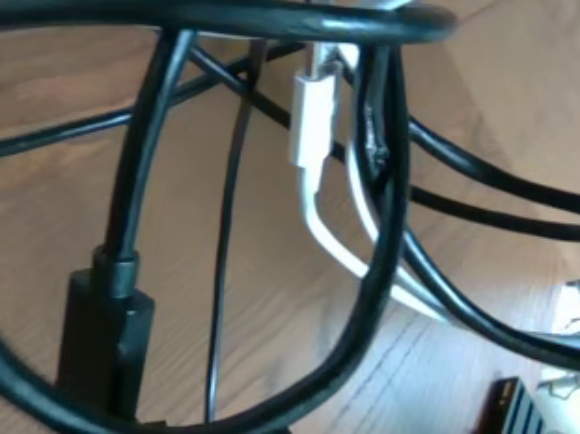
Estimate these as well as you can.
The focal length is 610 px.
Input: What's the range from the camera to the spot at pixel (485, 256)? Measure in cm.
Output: 74.2cm
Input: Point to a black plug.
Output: (105, 336)
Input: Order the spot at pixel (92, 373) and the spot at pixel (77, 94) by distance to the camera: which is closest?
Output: The spot at pixel (92, 373)
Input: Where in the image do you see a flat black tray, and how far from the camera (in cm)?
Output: I'd need a view that shows the flat black tray, and this one doesn't.
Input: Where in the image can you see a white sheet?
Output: The camera can't see the white sheet from here.
